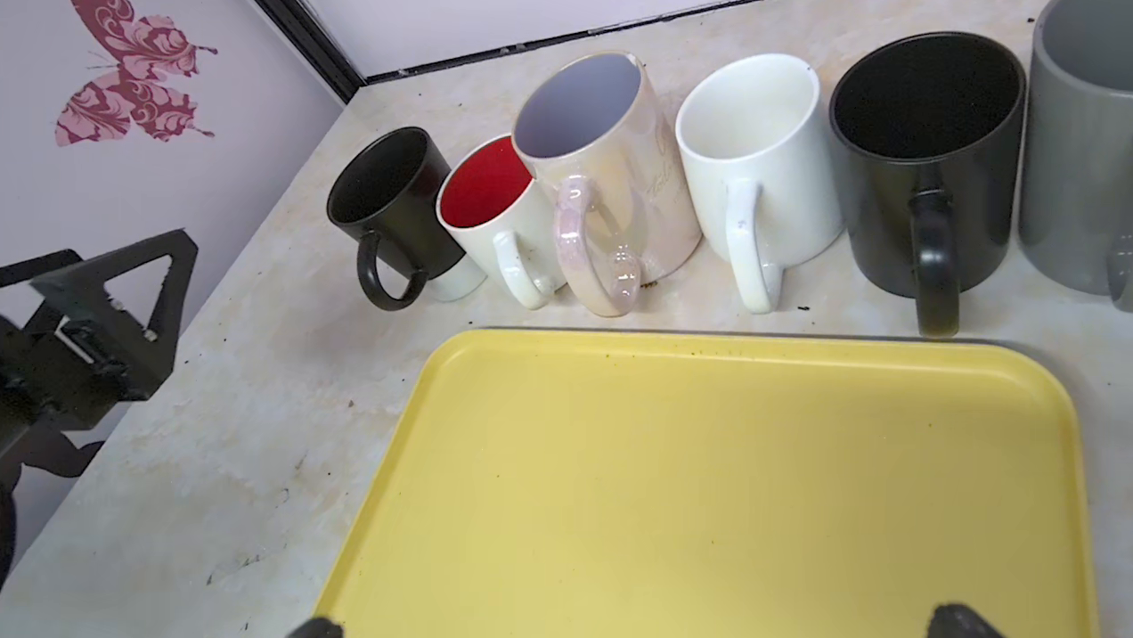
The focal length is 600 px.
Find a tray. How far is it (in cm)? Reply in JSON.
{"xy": [668, 534], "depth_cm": 30.2}
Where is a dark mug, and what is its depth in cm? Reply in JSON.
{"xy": [929, 99], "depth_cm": 30.1}
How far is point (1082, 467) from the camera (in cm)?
23.9
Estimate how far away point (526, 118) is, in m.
0.363
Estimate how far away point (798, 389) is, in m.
0.315
